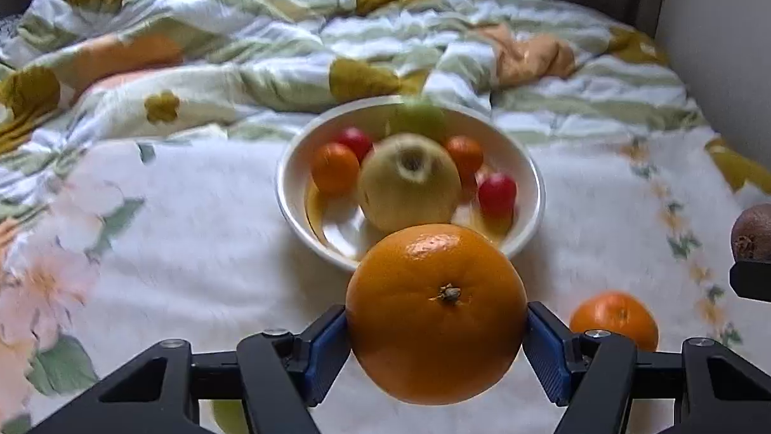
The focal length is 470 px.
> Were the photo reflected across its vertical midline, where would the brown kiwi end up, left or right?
Left.
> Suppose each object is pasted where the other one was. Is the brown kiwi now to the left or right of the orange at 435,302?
Left.
